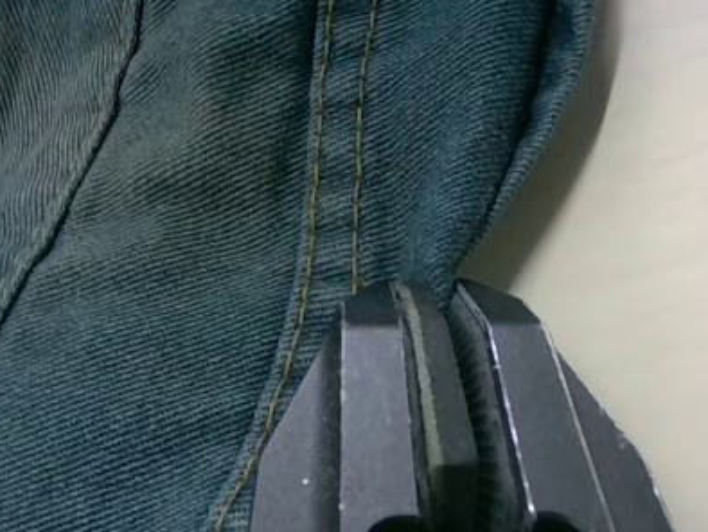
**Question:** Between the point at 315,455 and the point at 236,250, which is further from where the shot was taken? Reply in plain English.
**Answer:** As for the point at 236,250 and the point at 315,455, the farther away is the point at 236,250.

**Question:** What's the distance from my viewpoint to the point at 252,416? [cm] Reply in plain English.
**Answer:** The point at 252,416 lies at roughly 9.5 cm from the camera.

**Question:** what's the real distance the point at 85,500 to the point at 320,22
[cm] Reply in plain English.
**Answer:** Going straight from the point at 85,500 to the point at 320,22 covers 7.8 cm.

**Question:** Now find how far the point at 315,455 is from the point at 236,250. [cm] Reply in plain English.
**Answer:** The vector from the point at 236,250 to the point at 315,455 has a length of 5.2 cm.

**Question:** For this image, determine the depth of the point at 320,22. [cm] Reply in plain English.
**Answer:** Judging by eye, the point at 320,22 is 11.3 cm from the camera.

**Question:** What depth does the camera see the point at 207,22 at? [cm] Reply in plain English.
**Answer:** From where the picture was taken, the point at 207,22 is about 12.0 cm away.

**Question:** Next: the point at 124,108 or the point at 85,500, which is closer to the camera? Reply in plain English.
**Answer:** Of the point at 124,108 and the point at 85,500, the shallower in depth is the point at 85,500.

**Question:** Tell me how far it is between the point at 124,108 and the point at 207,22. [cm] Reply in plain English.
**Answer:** The distance of the point at 124,108 from the point at 207,22 is about 2.1 cm.

